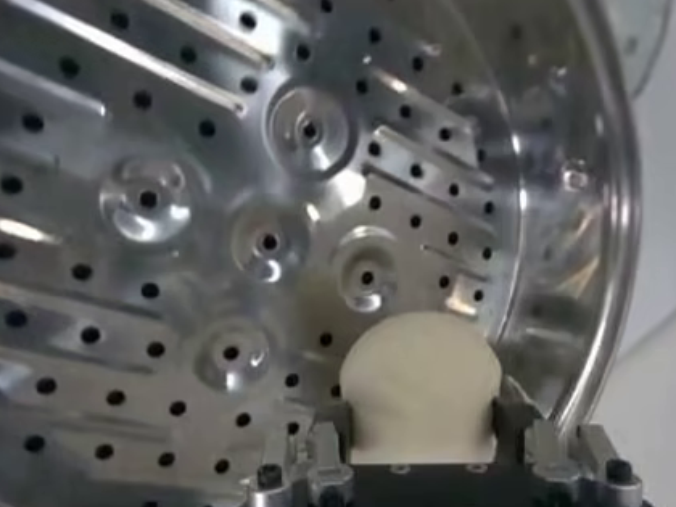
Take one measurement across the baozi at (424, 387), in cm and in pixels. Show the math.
Actual span ≈ 6.8 cm
Opposite edges: (342, 389), (499, 386)
Span in pixels = √((499 - 342)² + (389 - 386)²) = 157 px
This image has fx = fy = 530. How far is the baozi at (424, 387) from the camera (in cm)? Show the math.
Distance from the camera = focal length · actual span / span in pixels = 530 · 6.8 / 157 = 23.0 cm
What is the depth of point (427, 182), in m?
0.26
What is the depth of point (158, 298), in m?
0.21
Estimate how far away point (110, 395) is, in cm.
21.4
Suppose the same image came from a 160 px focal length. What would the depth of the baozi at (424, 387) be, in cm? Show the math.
Distance from the camera = focal length · actual span / span in pixels = 160 · 6.8 / 157 = 6.9 cm
